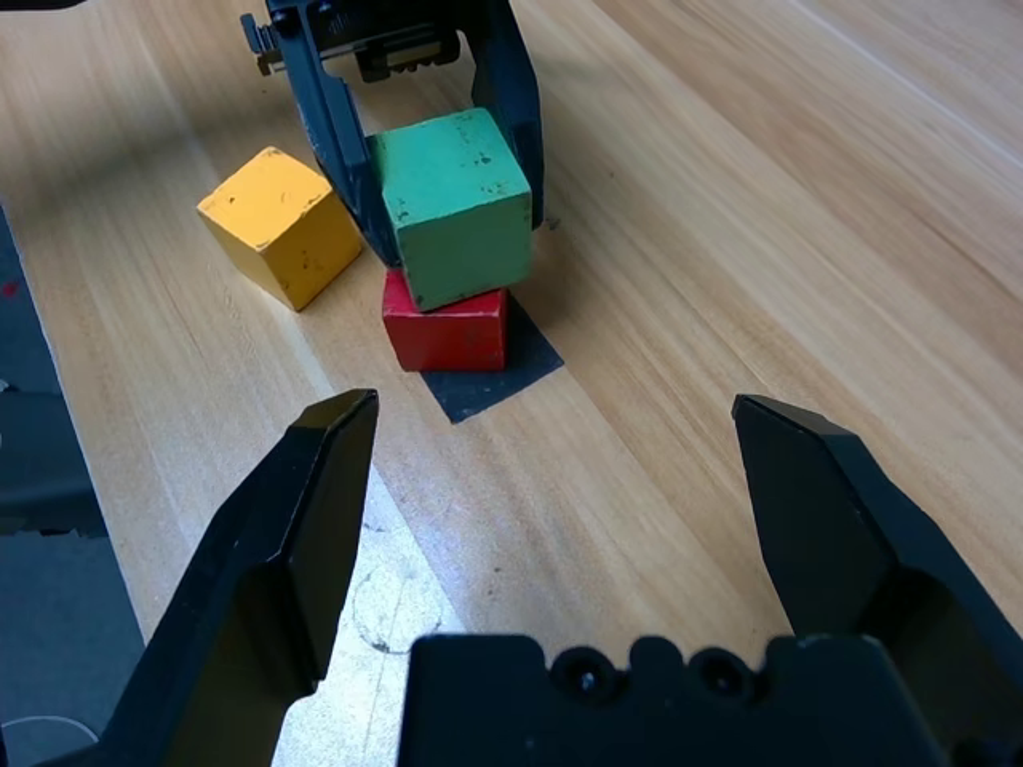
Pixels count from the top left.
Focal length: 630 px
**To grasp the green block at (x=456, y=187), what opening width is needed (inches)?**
1.6 inches

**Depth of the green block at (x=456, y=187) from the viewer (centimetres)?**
18.7 centimetres

